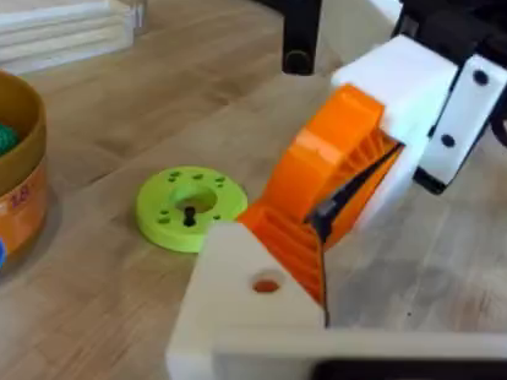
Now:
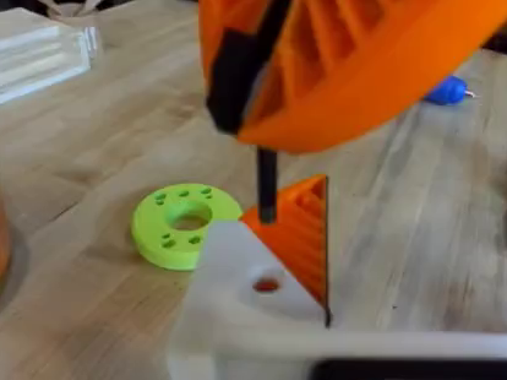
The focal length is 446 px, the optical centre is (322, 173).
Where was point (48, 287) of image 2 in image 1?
[77, 248]
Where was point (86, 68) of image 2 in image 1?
[129, 44]
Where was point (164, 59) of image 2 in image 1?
[205, 45]
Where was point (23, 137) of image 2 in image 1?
[65, 103]
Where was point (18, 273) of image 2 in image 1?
[50, 231]
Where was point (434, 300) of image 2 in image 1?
[448, 313]
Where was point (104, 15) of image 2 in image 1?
out of view
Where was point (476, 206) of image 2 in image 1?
[498, 227]
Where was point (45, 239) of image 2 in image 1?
[78, 202]
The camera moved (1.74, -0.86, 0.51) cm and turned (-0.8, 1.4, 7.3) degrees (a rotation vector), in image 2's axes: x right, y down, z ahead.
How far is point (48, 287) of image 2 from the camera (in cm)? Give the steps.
Same point in image 1: (77, 248)
Lens distortion: small
Without the rotation = (77, 248) rotated by (0.8, -1.4, -7.3) degrees = (75, 274)
Shift in x = 75 - 48 = 27 px
Pixels from centre = 75 - 322 = -247 px
Depth = (focal length * move right - pixels from centre * move ahead) / shift = (446 * 1.74 - (-247) * 0.51) / 27 = (776.04 - (-125.97)) / 27 = 902.01 / 27 = 33.4 cm
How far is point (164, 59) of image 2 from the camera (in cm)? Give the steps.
Same point in image 1: (205, 45)
Lens distortion: small
Without the rotation = (205, 45) rotated by (0.8, -1.4, -7.3) degrees = (177, 54)
Shift in x = 177 - 164 = 13 px
Pixels from centre = 177 - 322 = -145 px
Depth = (focal length * move right - pixels from centre * move ahead) / shift = (446 * 1.74 - (-145) * 0.51) / 13 = (776.04 - (-73.95)) / 13 = 849.99 / 13 = 65.4 cm
